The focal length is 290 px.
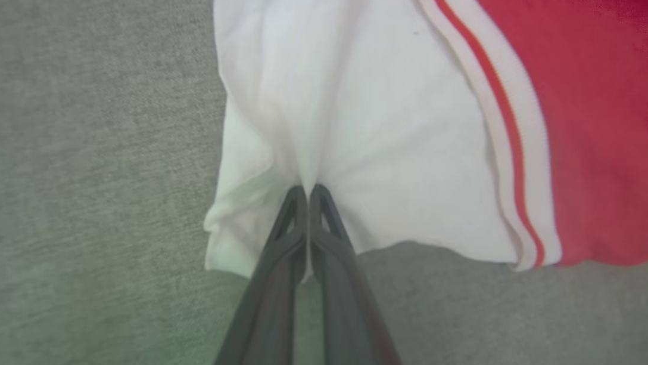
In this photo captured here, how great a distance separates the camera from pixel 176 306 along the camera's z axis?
0.10 meters

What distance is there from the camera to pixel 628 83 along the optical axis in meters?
0.11

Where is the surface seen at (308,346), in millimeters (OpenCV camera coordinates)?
(-5, 55, 97)

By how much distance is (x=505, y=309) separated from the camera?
102 mm

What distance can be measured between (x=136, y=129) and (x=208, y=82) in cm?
2.9

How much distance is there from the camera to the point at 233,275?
9.6cm

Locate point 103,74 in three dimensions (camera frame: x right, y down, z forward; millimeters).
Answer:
(-76, -37, 96)

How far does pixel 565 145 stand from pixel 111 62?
166 mm

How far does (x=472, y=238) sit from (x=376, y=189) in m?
0.04

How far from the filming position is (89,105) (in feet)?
0.31

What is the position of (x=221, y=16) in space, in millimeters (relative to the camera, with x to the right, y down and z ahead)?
(-36, -59, 99)

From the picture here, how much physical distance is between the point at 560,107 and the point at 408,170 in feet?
0.20

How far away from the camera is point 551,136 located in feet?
0.35

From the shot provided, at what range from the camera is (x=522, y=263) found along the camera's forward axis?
104mm

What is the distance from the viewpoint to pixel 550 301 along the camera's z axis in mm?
104

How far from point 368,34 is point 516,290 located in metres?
0.11

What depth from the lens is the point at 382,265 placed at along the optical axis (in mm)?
102

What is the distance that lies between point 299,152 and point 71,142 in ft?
0.26
